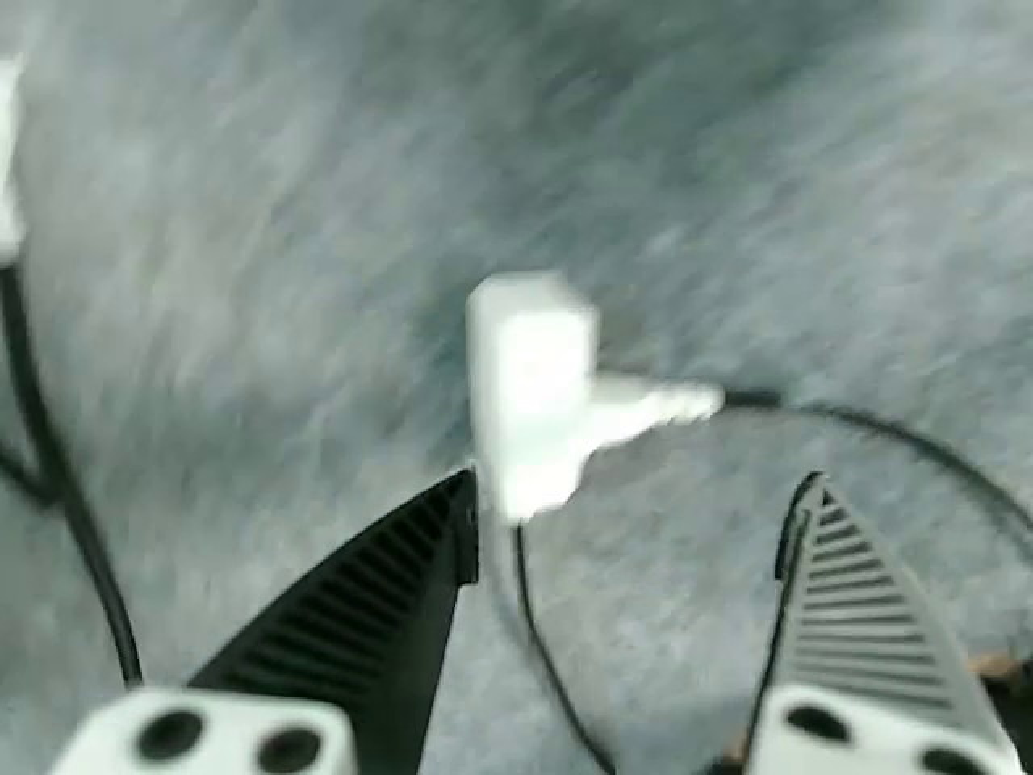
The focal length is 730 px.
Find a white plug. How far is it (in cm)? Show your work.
Location: (543, 412)
Edges: (503, 275), (606, 446)
Span in pixels = sqrt((606 - 503)^2 + (446 - 275)^2) = 200 px
True span ≈ 5.0 cm
Distance from the camera = focal length * true span / span in pixels = 730 * 5.0 / 200 = 18.2 cm
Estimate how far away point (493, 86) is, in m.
0.156
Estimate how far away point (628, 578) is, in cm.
21.6
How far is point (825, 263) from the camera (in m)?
0.173
